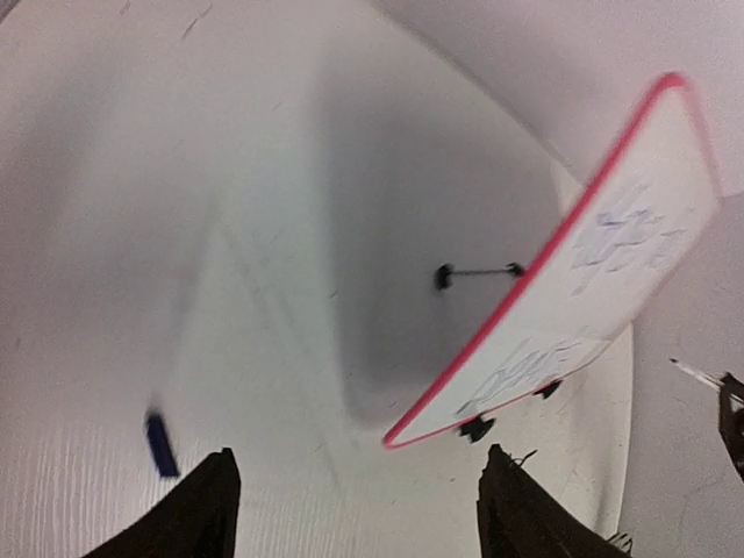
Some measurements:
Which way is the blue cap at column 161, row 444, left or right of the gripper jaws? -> left
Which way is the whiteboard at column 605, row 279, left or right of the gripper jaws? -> right
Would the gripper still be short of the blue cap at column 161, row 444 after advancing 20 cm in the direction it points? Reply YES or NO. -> NO
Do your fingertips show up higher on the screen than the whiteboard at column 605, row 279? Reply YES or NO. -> NO
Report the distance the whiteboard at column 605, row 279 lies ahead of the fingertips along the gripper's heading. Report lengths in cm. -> 15.8
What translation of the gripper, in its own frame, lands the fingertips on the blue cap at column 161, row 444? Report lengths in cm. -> left by 12.8, down by 10.3, forward by 8.2
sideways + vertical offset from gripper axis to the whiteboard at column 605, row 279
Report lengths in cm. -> right by 17.2, down by 2.4
